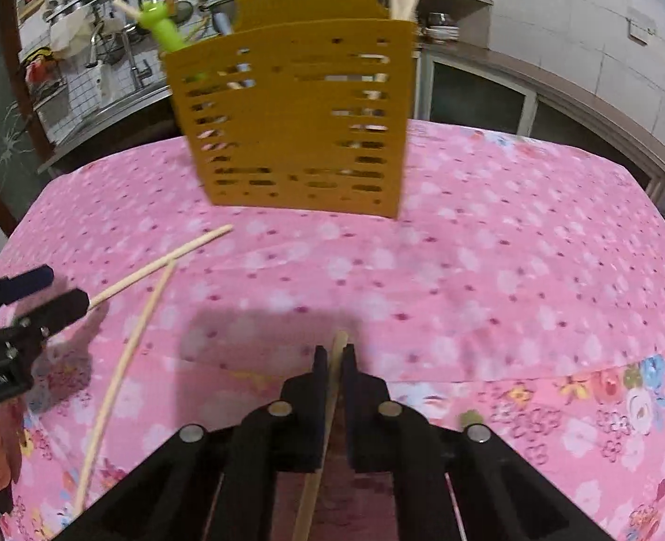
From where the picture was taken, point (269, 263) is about 174 mm away.
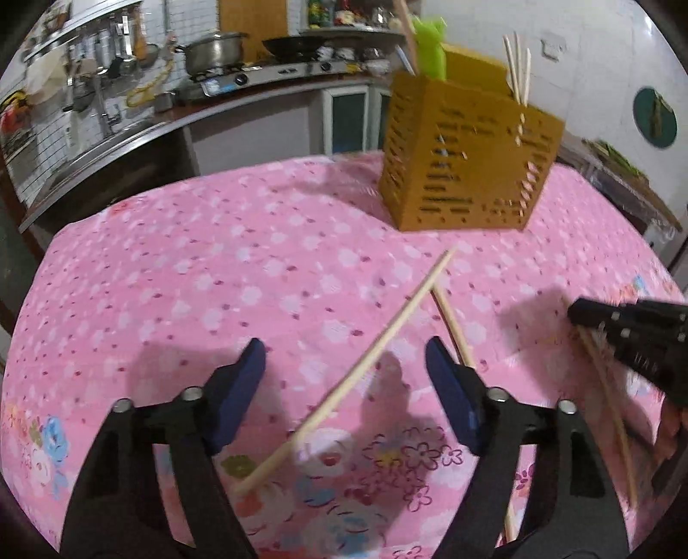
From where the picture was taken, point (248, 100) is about 711 mm away.
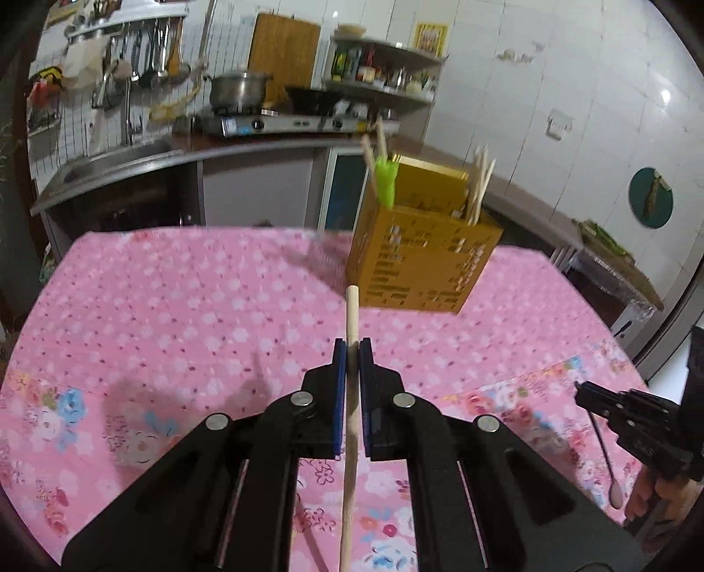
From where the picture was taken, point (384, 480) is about 171 mm away.
